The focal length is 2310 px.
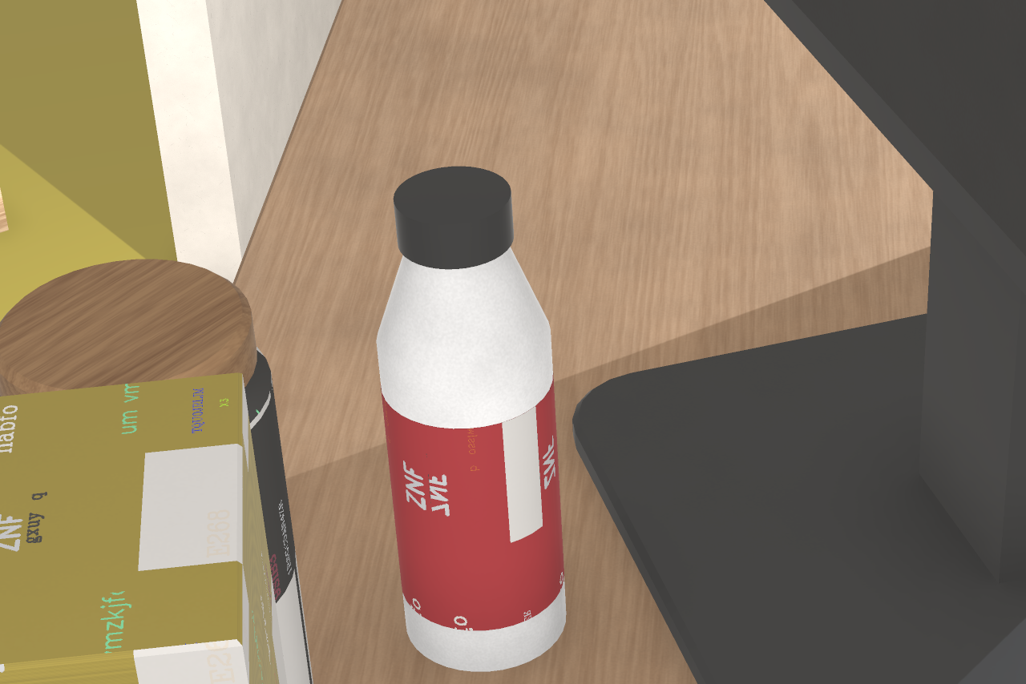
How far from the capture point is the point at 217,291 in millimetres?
548

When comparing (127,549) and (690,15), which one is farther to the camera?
(690,15)

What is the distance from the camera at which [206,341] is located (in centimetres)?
53.0

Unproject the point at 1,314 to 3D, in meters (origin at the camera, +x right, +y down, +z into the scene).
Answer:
(-0.550, -0.030, 2.486)

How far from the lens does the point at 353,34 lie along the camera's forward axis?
0.99 metres

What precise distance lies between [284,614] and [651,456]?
0.17m

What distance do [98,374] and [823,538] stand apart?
0.24 metres

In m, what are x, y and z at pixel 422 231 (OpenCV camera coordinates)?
(-0.023, -0.028, 0.578)

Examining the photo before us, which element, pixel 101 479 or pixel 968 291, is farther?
pixel 968 291

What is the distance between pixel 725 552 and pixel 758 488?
0.104 ft

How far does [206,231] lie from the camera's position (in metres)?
2.47

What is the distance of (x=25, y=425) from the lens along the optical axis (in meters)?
0.40

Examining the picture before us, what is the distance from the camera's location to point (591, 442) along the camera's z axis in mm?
716

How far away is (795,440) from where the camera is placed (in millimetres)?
711

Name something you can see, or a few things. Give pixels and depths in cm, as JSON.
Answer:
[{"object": "bottle", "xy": [470, 429], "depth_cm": 59.9}]

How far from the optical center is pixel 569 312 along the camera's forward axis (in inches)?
31.39

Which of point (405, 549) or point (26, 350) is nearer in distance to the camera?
point (26, 350)

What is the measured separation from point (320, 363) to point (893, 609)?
0.23 m
